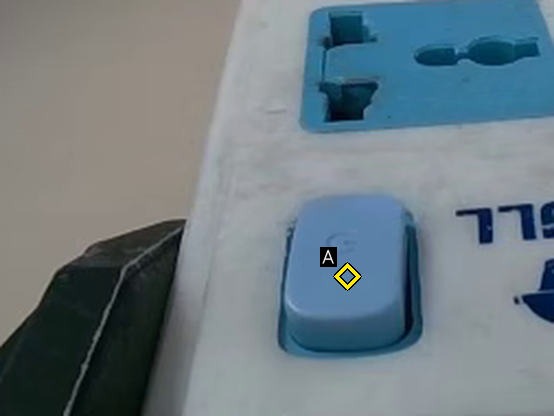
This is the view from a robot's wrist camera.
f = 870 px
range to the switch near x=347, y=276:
74 millimetres
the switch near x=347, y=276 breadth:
12 millimetres
